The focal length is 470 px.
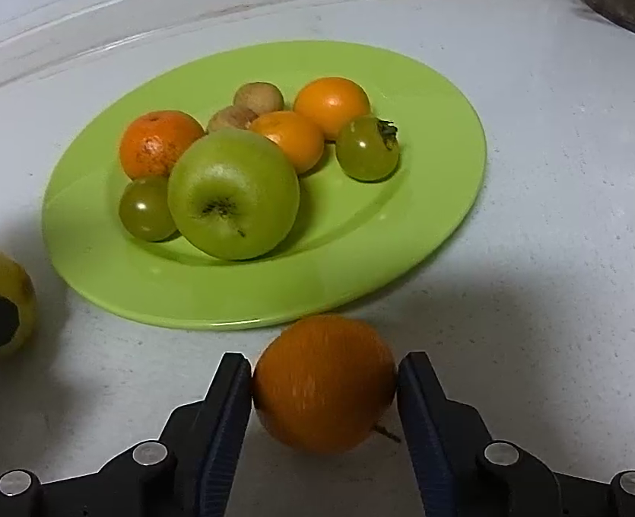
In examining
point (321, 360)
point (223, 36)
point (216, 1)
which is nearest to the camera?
point (321, 360)

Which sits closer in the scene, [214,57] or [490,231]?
[490,231]

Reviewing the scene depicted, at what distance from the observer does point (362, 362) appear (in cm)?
11.5

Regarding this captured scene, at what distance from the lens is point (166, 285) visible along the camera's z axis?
0.547 feet

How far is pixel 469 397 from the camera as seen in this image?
0.143 m

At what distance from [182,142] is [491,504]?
0.600ft

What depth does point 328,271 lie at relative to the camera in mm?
164

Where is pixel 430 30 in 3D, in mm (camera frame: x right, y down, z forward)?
(91, -182, 336)

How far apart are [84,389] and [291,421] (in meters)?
0.093

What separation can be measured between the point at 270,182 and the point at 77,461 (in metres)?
0.120

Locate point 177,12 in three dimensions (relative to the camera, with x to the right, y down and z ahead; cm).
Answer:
(-13.8, -23.8, 39.7)

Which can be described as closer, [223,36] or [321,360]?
[321,360]

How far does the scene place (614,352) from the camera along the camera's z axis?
5.65 inches

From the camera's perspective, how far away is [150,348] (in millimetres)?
168

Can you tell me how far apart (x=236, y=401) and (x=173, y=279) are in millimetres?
79

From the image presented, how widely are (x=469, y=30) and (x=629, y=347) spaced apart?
11.35 inches

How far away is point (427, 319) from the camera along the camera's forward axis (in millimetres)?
165

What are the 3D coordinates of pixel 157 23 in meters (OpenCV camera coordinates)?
(-0.159, -0.229, 0.400)

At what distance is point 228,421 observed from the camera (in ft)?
0.312

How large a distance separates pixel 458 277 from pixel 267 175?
3.21 inches

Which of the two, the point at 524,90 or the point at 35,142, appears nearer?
the point at 524,90

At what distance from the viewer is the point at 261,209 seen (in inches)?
6.24

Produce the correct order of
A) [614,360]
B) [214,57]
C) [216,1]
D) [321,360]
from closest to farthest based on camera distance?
[321,360], [614,360], [214,57], [216,1]
